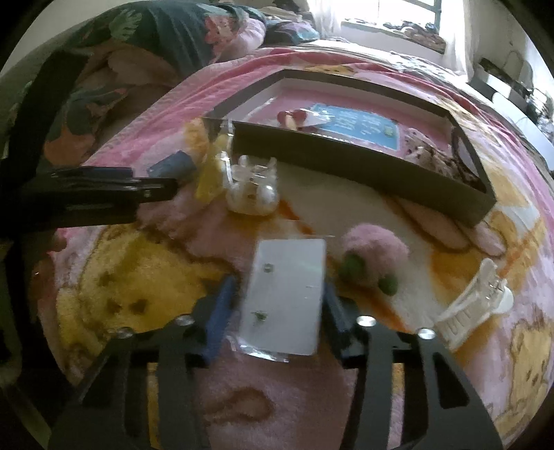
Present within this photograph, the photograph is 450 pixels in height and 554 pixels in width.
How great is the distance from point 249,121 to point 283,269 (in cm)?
21.3

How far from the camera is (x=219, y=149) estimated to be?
0.512 ft

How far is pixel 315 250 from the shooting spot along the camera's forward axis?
0.114 metres

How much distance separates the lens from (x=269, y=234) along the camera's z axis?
0.468ft

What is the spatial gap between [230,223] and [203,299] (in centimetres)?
7.0

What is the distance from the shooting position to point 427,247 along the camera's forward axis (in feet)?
0.424

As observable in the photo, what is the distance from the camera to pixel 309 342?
87 mm

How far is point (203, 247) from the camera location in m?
0.139

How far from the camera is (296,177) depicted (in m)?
0.178

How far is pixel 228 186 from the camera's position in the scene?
0.467 ft

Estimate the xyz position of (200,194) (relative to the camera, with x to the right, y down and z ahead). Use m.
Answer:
(-0.054, -0.024, 0.147)

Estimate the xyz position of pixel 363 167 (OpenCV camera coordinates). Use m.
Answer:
(0.071, -0.049, 0.156)

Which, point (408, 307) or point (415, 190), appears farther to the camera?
point (415, 190)

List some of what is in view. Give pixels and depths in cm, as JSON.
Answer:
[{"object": "white earring card", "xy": [286, 294], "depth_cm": 10.3}]

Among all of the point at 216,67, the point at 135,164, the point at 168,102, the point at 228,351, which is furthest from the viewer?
the point at 216,67

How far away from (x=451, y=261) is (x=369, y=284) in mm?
87

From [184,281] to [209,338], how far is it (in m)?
0.062
